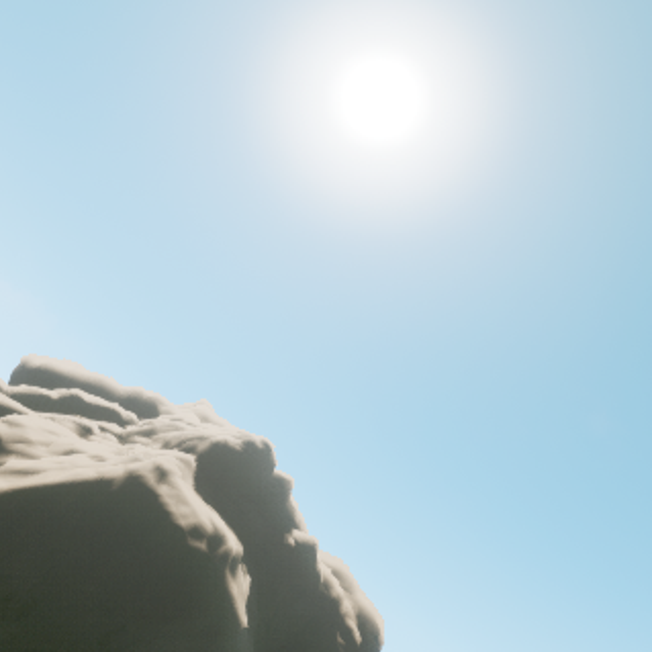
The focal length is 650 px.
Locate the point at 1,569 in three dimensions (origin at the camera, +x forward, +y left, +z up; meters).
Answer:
(40.68, 18.08, -14.20)

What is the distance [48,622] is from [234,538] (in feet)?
43.8

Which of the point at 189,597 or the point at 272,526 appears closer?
the point at 189,597

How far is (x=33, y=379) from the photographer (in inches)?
2863

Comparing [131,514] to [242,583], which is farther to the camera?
[242,583]

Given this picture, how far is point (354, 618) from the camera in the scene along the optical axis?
2629 inches

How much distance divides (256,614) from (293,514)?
13479 mm

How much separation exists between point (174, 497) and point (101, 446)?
8.94 metres

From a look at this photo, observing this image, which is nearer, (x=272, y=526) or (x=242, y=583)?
(x=242, y=583)

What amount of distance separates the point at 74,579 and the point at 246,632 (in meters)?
14.5

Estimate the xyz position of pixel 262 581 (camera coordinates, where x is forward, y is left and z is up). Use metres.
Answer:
(58.36, 5.11, -22.76)

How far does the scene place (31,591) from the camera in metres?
39.6

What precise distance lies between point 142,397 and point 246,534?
70.1ft

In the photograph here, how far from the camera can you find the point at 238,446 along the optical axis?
59.4 meters

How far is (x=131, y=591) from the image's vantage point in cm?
4096

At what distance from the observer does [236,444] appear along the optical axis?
196ft

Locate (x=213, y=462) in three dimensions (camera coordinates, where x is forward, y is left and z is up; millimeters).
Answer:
(57298, 8978, -11931)

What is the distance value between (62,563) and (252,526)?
2034 centimetres

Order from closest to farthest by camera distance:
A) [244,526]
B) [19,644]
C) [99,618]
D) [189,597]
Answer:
[19,644] → [99,618] → [189,597] → [244,526]

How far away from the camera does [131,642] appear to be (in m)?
41.2

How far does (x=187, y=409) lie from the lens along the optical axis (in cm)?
8331

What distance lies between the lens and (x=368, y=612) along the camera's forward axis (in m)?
69.1

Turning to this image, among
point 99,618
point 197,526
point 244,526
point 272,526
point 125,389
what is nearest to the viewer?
point 99,618
